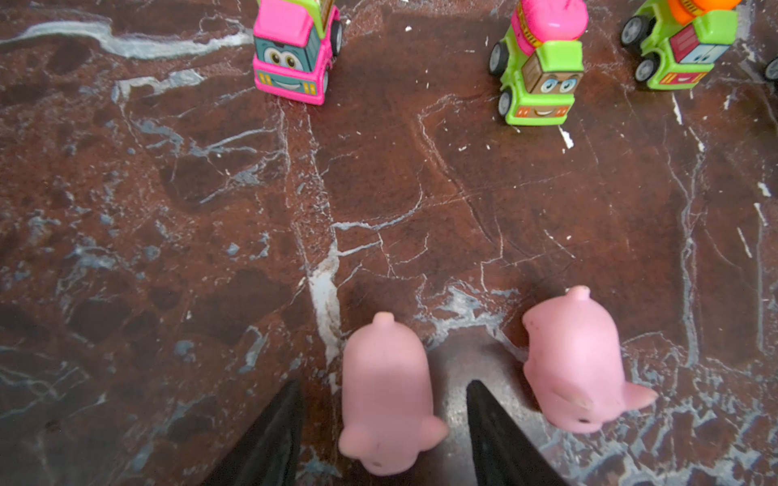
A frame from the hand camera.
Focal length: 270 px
**Is the small pink plastic pig located at (573, 368) too wide for a parallel gripper with a 2 inches stroke? True or false?**
False.

**The small pink plastic pig located at (573, 368) is the goal: which vertical direction on screen gets the green car located at (539, 78) there?**
down

